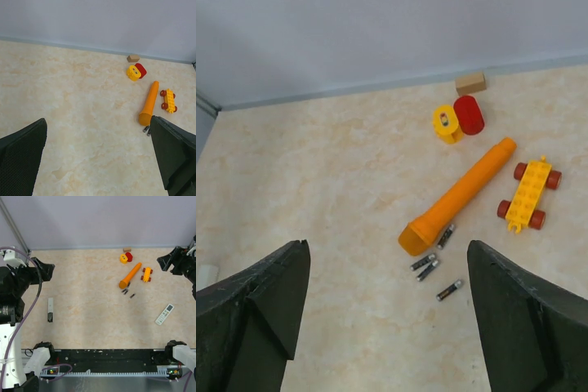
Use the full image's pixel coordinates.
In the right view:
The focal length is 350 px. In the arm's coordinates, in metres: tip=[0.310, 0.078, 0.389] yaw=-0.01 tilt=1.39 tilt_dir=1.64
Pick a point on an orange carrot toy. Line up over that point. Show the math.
Orange carrot toy: pixel (458, 196)
Spot straight below the gripper: (505, 345)
Gap right in the picture ≈ -0.034 m
Gap up in the picture ≈ 0.204 m
Picture right, in the arm's axes = (cos(yaw), sin(yaw)) = (cos(-0.01), sin(-0.01)) = (1.000, -0.010)
Picture up, in the arm's axes = (-sin(yaw), cos(yaw)) = (0.010, 1.000)
Move = gap right × picture right + gap up × picture up = -0.034 × (1.000, -0.010) + 0.204 × (0.010, 1.000) = (-0.032, 0.204) m
New position = tip + move = (0.310, 0.078) + (-0.032, 0.204) = (0.278, 0.282) m
Distance to move = √((-0.032)² + 0.204²) = 0.206 m
Lined up to begin with (within 0.02 m)? 0.206 ≥ 0.02, so no
